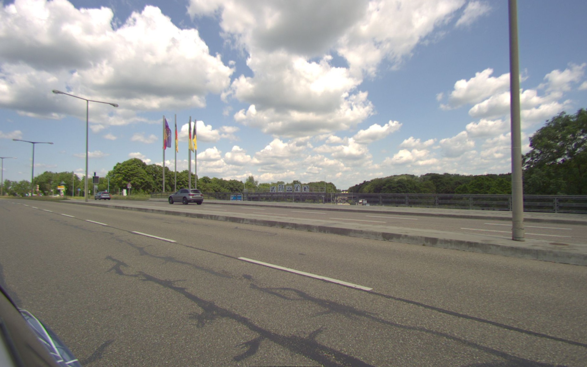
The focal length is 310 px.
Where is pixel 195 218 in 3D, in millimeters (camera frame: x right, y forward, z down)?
(-4380, 14307, 1634)

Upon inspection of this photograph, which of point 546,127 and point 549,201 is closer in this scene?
point 549,201

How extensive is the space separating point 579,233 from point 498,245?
6.35m

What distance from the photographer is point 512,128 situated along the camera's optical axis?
6580mm

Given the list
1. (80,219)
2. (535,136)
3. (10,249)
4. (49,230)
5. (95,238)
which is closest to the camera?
(10,249)

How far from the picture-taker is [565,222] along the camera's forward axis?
47.4 feet

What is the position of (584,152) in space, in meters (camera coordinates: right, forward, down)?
(17.53, 18.12, -1.74)

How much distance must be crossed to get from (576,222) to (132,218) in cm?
2111

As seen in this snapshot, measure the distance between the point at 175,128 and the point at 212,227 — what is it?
6915cm

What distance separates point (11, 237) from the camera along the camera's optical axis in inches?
382

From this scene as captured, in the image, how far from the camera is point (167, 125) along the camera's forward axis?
74337 millimetres

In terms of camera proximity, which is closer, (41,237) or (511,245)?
(511,245)

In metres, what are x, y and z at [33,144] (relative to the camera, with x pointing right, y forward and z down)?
(-45.94, 54.84, -6.60)

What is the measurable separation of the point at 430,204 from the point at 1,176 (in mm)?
99113

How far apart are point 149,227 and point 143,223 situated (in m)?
1.62

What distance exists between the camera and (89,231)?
10.7 meters

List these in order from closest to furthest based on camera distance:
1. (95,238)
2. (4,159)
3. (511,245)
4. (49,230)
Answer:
(511,245)
(95,238)
(49,230)
(4,159)

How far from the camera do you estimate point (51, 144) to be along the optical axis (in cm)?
5662

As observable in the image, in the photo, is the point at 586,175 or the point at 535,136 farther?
the point at 535,136

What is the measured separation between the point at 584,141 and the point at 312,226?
24.1m

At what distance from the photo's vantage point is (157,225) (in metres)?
12.1

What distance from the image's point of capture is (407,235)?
24.6ft

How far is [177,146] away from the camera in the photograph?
243ft
